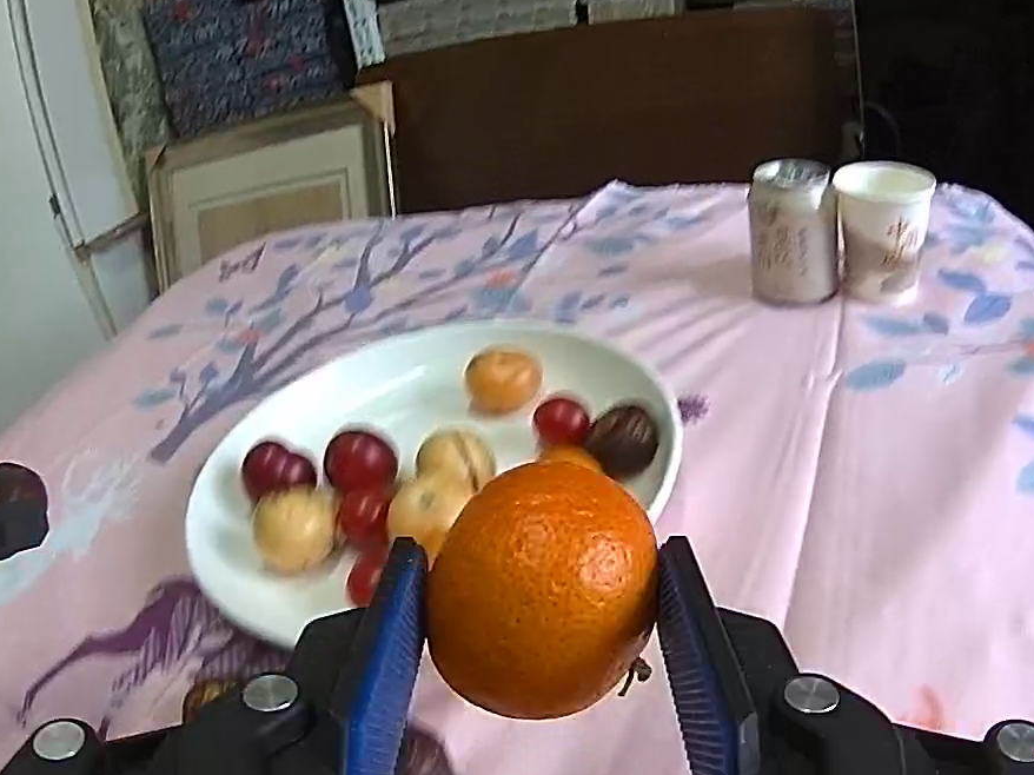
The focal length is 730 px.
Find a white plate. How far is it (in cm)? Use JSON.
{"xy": [398, 386], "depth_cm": 45.2}
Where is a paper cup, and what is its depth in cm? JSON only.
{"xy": [882, 200], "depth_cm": 42.3}
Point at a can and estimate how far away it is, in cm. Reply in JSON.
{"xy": [790, 196], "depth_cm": 45.5}
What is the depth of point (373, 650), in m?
0.08
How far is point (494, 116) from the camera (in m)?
1.29
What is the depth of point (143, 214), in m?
1.53
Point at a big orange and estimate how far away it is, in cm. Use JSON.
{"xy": [542, 583], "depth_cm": 10.0}
